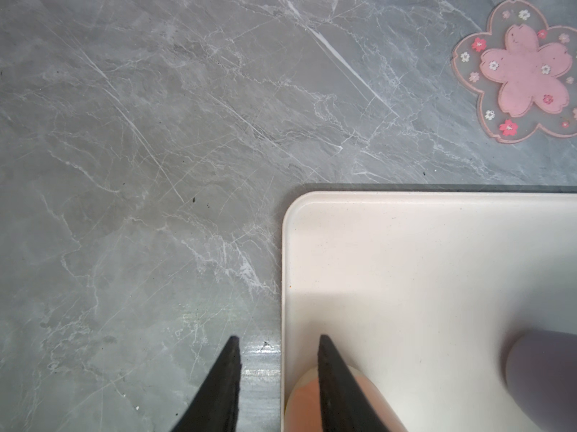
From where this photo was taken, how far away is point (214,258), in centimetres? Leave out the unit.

23.8

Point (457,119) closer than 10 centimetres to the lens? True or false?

false

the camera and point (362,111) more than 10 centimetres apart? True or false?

true

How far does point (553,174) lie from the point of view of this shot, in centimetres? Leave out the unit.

26.4

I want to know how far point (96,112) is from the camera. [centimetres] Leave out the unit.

24.4

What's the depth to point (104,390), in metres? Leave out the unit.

0.223

